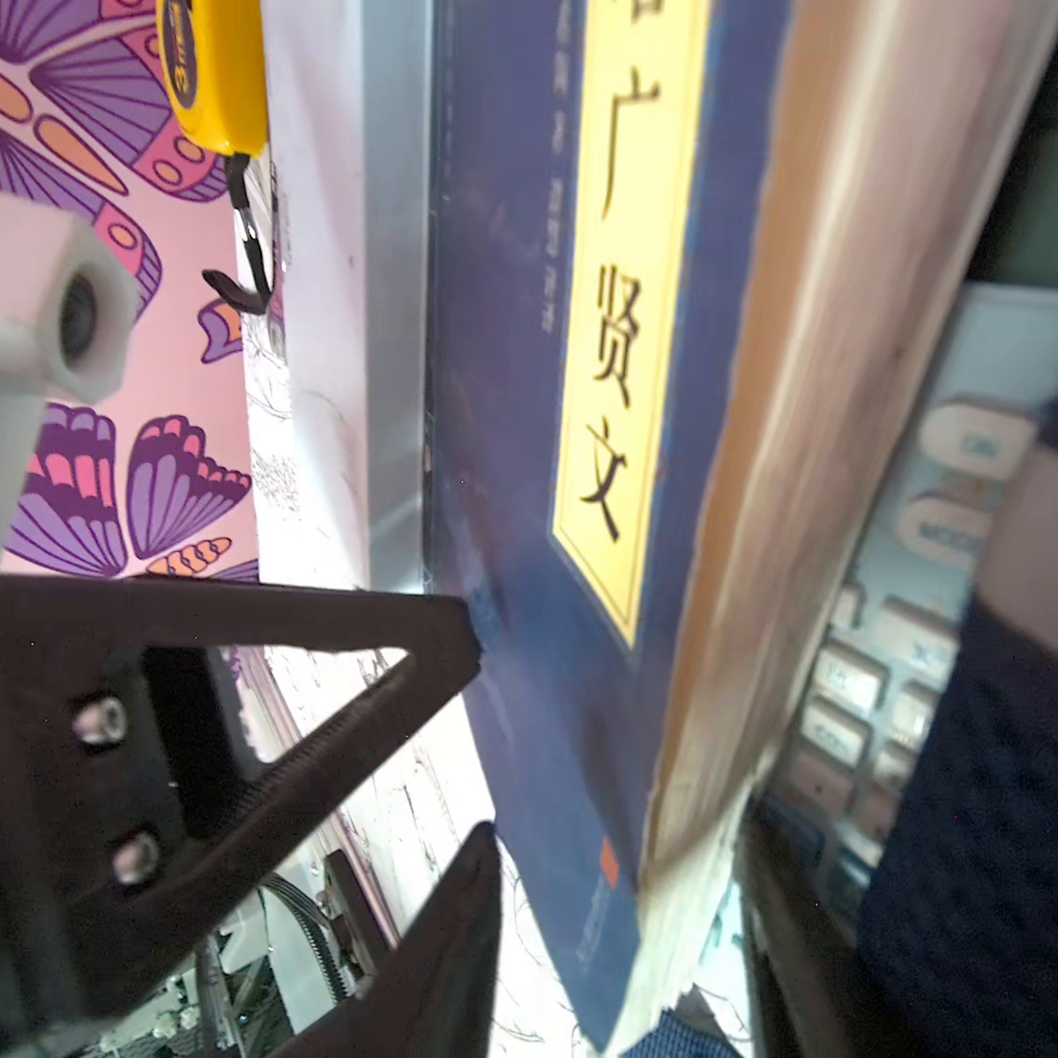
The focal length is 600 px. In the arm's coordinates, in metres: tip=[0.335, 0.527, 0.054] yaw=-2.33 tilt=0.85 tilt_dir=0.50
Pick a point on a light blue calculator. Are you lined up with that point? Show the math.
Light blue calculator: pixel (882, 659)
Where the gripper would land if lowered straight down: (609, 854)
Gap right in the image ≈ 0.031 m
Gap up in the image ≈ 0.036 m
Image right, in the arm's axes = (cos(yaw), sin(yaw)) = (cos(-2.33), sin(-2.33)) = (-0.688, -0.725)
Image up, in the arm's axes = (-sin(yaw), cos(yaw)) = (0.725, -0.688)
Move = gap right × image right + gap up × image up = 0.031 × (-0.688, -0.725) + 0.036 × (0.725, -0.688) = (0.005, -0.047) m
Goal = tip + move = (0.335, 0.527) + (0.005, -0.047) = (0.340, 0.480) m
Distance to move = √(0.005² + (-0.047)²) = 0.047 m
Lined up (within 0.02 m)? 0.047 ≥ 0.02, so no
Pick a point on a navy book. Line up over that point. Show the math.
Navy book: pixel (517, 367)
Where the gripper would land if lowered straight down: (609, 854)
Gap right in the image ≈ -0.031 m
Gap up in the image ≈ 0.070 m
Image right, in the arm's axes = (cos(yaw), sin(yaw)) = (cos(-2.33), sin(-2.33)) = (-0.688, -0.725)
Image up, in the arm's axes = (-sin(yaw), cos(yaw)) = (0.725, -0.688)
Move = gap right × image right + gap up × image up = -0.031 × (-0.688, -0.725) + 0.070 × (0.725, -0.688) = (0.072, -0.026) m
Goal = tip + move = (0.335, 0.527) + (0.072, -0.026) = (0.407, 0.501) m
Distance to move = √(0.072² + (-0.026)²) = 0.077 m
Lined up already (within 0.02 m)? 0.077 ≥ 0.02, so no
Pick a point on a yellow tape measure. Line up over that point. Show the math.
Yellow tape measure: pixel (219, 82)
Where the gripper would land if lowered straight down: (609, 854)
Gap right in the image ≈ -0.208 m
Gap up in the image ≈ 0.161 m
Image right, in the arm's axes = (cos(yaw), sin(yaw)) = (cos(-2.33), sin(-2.33)) = (-0.688, -0.725)
Image up, in the arm's axes = (-sin(yaw), cos(yaw)) = (0.725, -0.688)
Move = gap right × image right + gap up × image up = -0.208 × (-0.688, -0.725) + 0.161 × (0.725, -0.688) = (0.260, 0.040) m
Goal = tip + move = (0.335, 0.527) + (0.260, 0.040) = (0.595, 0.567) m
Distance to move = √(0.260² + 0.040²) = 0.263 m
Lined up already (within 0.02 m)? 0.263 ≥ 0.02, so no
